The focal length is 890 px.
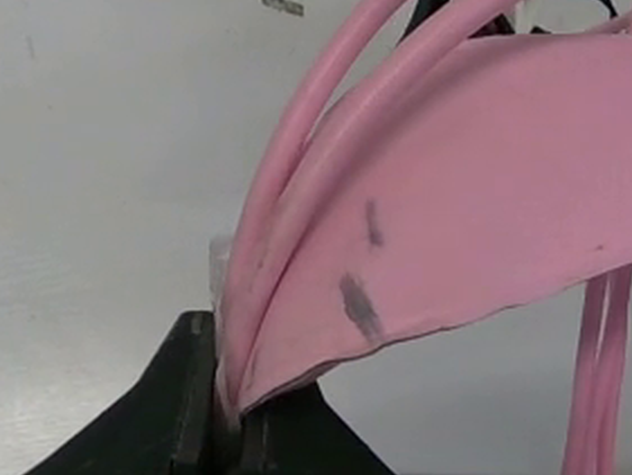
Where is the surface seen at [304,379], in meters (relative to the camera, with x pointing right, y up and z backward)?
(-0.001, -0.017, -0.103)

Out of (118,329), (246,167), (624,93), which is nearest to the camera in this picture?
(624,93)

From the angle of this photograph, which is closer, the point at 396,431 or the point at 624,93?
the point at 624,93

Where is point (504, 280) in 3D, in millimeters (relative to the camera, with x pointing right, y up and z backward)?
(21, -5, -99)

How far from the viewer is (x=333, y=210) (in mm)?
110

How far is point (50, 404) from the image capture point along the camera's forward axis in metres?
0.52

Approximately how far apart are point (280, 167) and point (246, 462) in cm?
4.0

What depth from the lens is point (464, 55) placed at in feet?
0.40

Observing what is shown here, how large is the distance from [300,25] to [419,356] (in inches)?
9.54

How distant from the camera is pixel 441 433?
558mm

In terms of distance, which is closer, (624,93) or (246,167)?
(624,93)

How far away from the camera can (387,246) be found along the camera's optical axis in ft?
0.34

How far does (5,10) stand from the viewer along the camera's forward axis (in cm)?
58.3

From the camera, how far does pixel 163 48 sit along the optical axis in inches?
23.47

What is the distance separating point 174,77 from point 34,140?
101mm

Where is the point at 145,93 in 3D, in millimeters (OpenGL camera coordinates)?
(-114, 96, -585)

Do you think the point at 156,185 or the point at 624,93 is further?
the point at 156,185

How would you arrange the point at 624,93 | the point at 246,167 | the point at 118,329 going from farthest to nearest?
the point at 246,167 → the point at 118,329 → the point at 624,93

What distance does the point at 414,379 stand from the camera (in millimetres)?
565

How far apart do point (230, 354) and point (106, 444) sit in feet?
0.07

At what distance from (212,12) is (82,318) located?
229 millimetres

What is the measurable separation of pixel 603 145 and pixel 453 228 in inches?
0.85

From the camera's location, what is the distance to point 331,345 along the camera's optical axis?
10.0 cm
